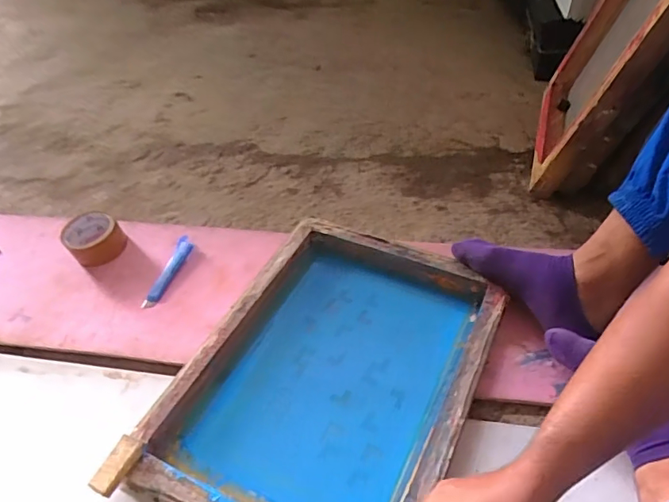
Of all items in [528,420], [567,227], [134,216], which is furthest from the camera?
[134,216]

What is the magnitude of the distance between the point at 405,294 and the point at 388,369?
12.4 centimetres

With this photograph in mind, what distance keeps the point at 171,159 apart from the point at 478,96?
0.681 metres

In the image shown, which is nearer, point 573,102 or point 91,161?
point 573,102

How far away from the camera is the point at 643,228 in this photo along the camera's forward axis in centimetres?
54.7

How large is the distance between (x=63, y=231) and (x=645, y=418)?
85.3cm

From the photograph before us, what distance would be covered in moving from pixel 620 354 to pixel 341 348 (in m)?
0.374

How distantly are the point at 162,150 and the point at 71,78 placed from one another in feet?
1.598

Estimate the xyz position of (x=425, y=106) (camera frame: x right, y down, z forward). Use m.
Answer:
(0.204, -0.320, 1.057)

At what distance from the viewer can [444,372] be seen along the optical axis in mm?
627

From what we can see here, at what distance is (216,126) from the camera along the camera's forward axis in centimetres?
105.9

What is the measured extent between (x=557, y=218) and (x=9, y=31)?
1.691 meters

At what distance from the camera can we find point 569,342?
0.558m

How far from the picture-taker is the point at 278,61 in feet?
4.298

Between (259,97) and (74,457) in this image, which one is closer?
(74,457)

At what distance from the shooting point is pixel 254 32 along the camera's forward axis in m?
1.386

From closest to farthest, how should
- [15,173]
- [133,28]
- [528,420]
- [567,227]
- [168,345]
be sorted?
1. [528,420]
2. [168,345]
3. [567,227]
4. [15,173]
5. [133,28]

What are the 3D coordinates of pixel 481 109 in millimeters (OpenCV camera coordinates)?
(327, -314, 1047)

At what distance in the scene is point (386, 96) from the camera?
1114 millimetres

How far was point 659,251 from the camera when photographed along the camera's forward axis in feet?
1.795

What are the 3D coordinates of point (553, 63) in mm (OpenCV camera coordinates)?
(494, -422, 1054)

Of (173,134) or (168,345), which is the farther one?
(173,134)

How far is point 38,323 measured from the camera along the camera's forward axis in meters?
0.750
